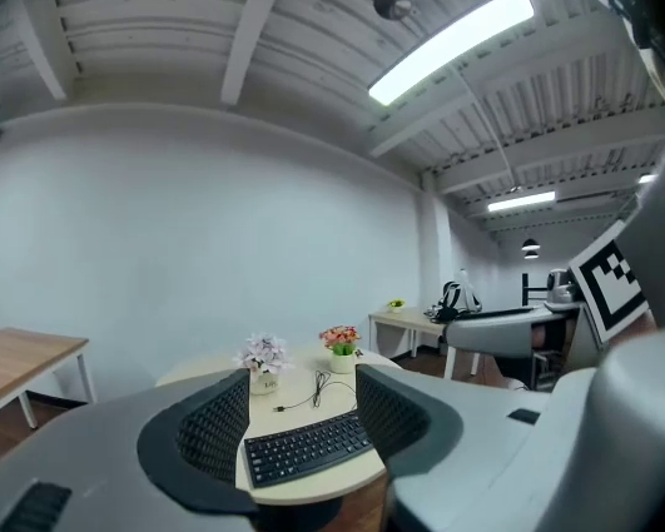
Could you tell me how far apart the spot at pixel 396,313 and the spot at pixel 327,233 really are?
About 48.1 inches.

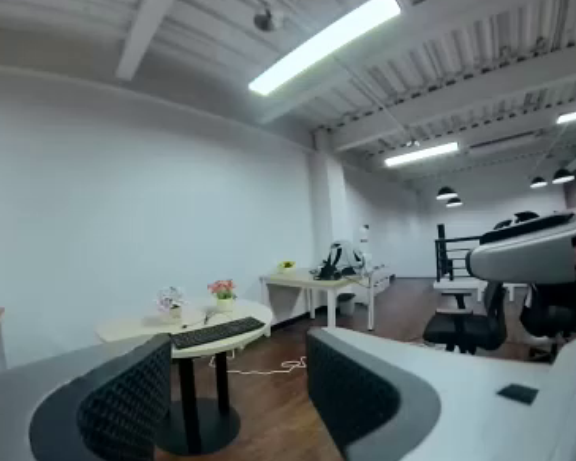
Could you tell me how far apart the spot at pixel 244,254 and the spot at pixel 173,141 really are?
About 57.5 inches.

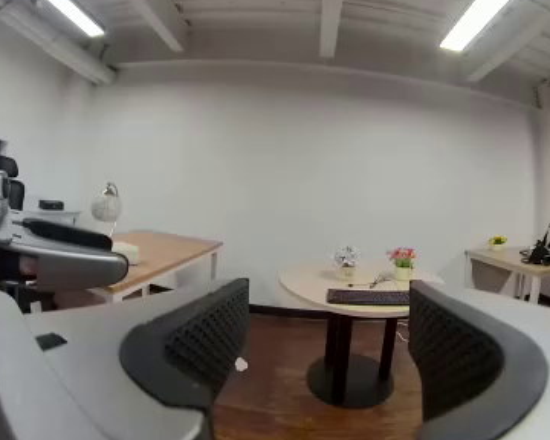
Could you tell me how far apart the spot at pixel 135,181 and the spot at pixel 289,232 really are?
About 71.8 inches.

